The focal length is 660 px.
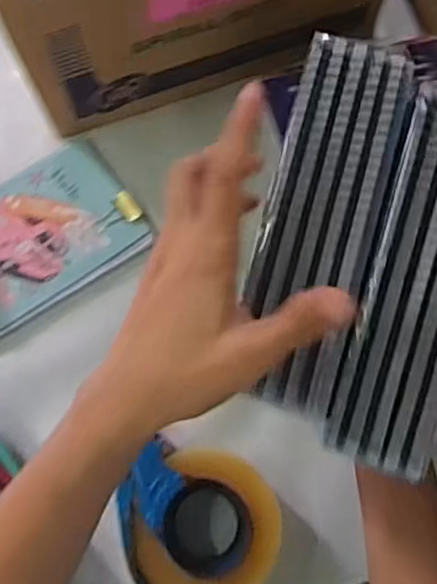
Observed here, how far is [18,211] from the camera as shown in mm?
743

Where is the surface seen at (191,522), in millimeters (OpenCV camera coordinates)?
(-26, 219, 659)

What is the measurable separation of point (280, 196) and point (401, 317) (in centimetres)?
8.9

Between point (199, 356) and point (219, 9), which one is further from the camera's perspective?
point (219, 9)

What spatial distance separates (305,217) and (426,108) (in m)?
0.085

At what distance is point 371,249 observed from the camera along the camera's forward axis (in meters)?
0.350

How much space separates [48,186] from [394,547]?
1.666 feet

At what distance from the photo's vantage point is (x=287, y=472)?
68.8 centimetres

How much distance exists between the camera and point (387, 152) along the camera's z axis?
34.8 centimetres

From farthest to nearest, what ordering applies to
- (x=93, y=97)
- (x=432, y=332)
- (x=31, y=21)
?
(x=93, y=97) > (x=31, y=21) > (x=432, y=332)

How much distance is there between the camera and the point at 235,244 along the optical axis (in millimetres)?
304

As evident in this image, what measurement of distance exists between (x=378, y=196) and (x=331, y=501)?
16.59 inches

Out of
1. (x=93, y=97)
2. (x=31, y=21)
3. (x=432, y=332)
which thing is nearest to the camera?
(x=432, y=332)

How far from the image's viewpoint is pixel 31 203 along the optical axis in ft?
2.443

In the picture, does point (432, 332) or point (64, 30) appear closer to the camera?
point (432, 332)

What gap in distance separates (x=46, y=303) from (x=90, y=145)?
0.648ft

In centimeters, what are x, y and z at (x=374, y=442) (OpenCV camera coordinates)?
(8.0, 7.7, 35.3)

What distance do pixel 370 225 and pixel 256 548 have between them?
1.219 ft

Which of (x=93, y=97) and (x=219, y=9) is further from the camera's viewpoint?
(x=93, y=97)

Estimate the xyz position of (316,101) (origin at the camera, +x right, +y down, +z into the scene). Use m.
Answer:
(0.054, -0.103, 0.353)

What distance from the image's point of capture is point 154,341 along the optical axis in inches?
11.76

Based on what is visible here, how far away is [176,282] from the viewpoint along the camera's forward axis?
302 mm

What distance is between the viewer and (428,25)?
80.0 centimetres
